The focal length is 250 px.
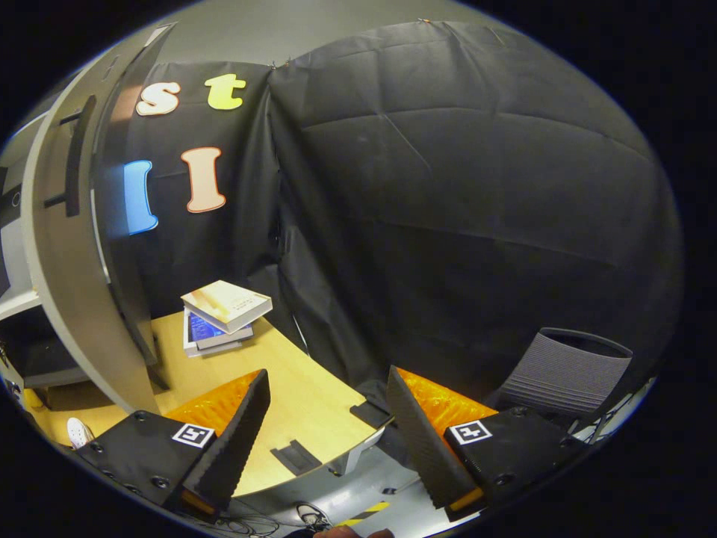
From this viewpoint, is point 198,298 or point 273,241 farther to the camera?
point 273,241

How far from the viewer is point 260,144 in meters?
0.901

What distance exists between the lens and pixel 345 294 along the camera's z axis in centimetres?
90.0

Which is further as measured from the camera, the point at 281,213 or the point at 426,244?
the point at 281,213

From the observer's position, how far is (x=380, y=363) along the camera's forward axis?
89.5 centimetres

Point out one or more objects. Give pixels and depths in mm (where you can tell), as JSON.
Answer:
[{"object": "open door", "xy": [64, 284]}, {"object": "grey chair", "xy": [565, 373]}, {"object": "table", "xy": [311, 411], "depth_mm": 382}]

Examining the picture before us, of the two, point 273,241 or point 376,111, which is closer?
point 376,111

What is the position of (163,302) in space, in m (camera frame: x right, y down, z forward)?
(-0.697, 0.135, 0.639)

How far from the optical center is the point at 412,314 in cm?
71.4

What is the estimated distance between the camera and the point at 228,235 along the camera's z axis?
2.930 ft

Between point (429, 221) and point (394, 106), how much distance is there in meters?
0.406

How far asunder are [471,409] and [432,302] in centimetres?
60.7

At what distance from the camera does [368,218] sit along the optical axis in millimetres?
713

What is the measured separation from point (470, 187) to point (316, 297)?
74.5 centimetres

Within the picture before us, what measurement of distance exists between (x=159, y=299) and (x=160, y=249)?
20.8 centimetres

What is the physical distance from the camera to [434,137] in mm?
520

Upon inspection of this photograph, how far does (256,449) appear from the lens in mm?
270

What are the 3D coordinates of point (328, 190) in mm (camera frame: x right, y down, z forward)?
(-99, -310, 789)
